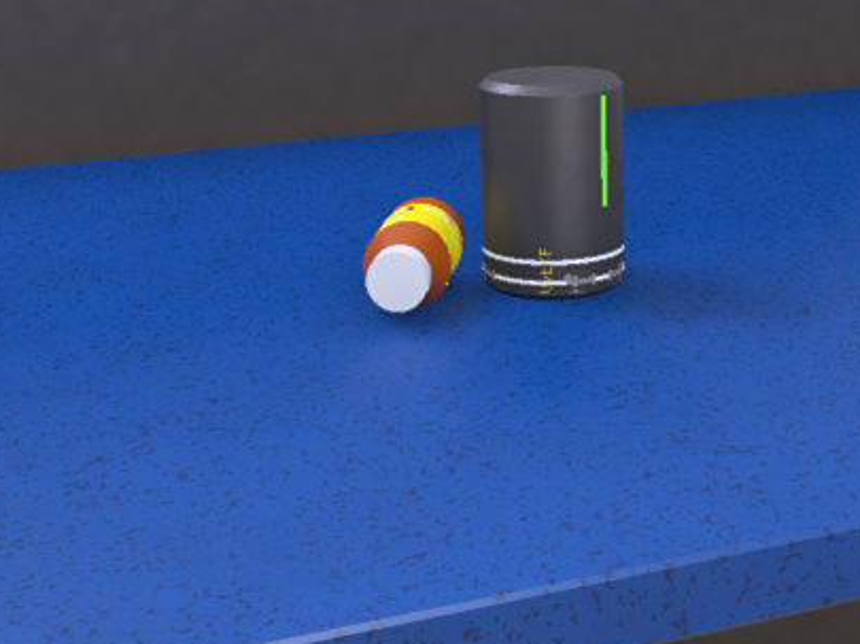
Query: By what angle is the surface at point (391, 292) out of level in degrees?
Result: 90°
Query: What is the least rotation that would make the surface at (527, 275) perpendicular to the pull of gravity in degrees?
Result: 90°
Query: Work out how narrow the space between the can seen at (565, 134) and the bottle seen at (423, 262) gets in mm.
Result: 10 mm
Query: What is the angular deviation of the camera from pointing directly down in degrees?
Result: 73°
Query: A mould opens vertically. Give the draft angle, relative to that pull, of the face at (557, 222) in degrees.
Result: 0°
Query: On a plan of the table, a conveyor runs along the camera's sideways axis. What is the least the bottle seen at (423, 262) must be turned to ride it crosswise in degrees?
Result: 10°
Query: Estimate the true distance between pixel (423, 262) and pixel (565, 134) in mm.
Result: 95 mm
